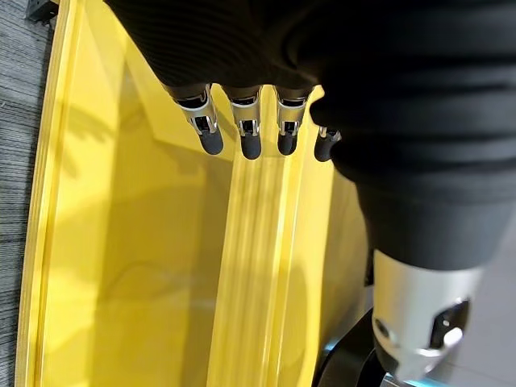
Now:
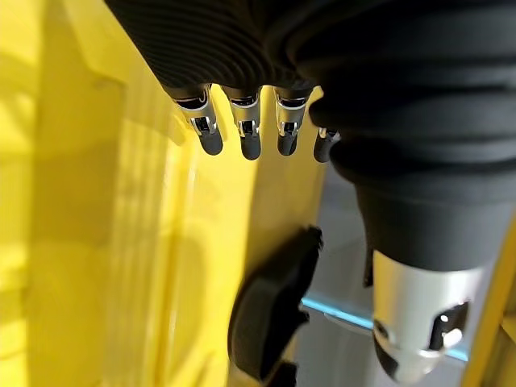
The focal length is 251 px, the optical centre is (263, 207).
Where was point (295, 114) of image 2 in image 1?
on the gripper
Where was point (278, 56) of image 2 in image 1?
on the gripper
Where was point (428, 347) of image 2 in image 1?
on the gripper
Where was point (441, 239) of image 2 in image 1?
on the gripper
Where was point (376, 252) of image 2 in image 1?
on the gripper
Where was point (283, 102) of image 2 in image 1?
on the gripper
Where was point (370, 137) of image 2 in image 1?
on the gripper
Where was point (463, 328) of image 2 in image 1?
on the gripper
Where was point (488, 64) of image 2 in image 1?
on the gripper
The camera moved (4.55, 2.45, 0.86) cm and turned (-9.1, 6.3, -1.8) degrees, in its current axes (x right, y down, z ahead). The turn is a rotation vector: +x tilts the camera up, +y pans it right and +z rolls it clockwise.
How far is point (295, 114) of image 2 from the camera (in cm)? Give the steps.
In image 1: it moves with the camera, so can't triangulate
Depth ~ 14.3 cm
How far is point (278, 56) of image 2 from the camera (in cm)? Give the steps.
In image 1: it moves with the camera, so can't triangulate
Depth ~ 6.2 cm
